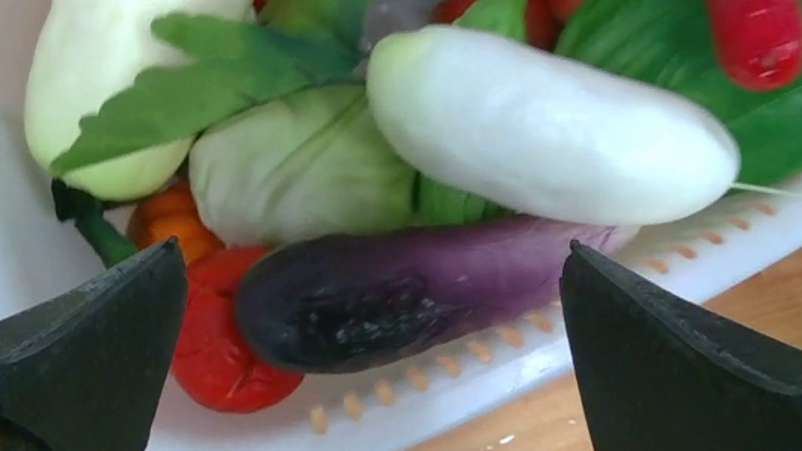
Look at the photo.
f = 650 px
Checking the white radish at pixel (534, 130) against the cabbage, the one with less depth is the white radish.
To grasp the white radish at pixel (534, 130), the gripper must open about 52 mm.
The span of the white radish at pixel (534, 130) along its longest direction is 126 mm.
